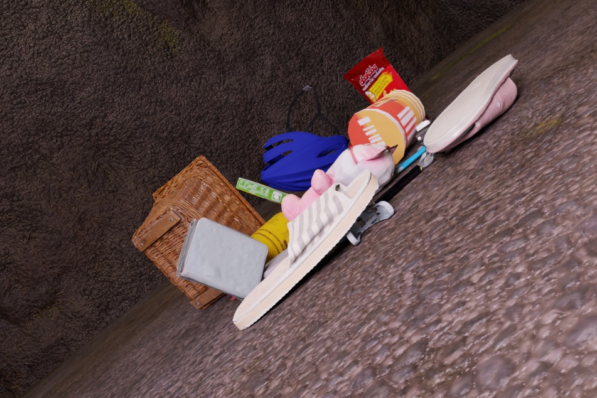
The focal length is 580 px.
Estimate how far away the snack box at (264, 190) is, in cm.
123.8
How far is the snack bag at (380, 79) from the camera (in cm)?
133.0
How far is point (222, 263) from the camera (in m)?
0.85
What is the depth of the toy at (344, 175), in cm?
96.8
